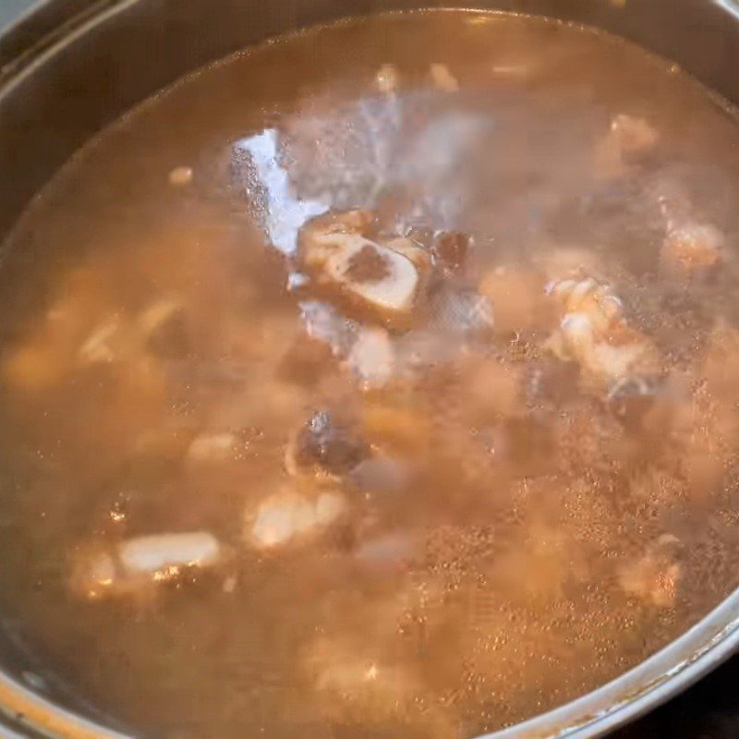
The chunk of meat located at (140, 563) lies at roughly 61 centimetres from the camera.
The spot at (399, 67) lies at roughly 79 centimetres from the camera.
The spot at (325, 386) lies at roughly 65 centimetres from the camera.
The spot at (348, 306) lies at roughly 67 centimetres from the camera.
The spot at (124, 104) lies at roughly 78 centimetres from the camera.
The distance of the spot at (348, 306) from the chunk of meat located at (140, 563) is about 14 centimetres.
